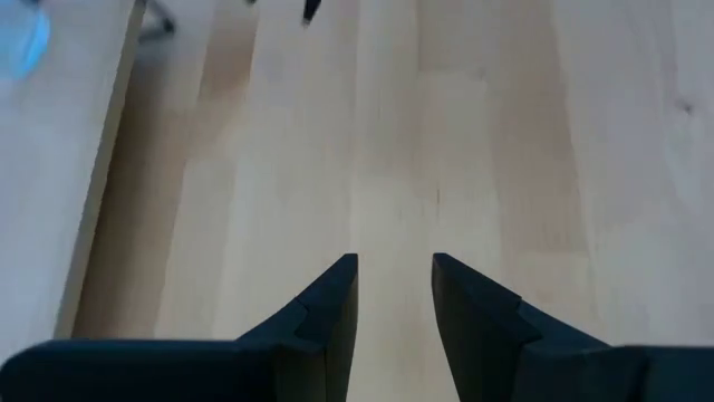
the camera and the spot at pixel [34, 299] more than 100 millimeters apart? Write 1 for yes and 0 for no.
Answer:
1
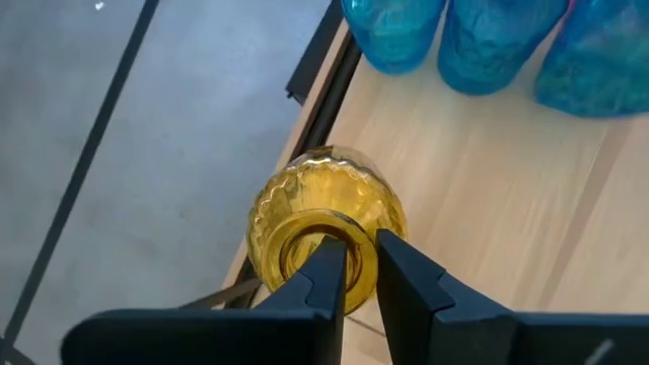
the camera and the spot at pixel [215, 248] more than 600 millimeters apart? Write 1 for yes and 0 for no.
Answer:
1
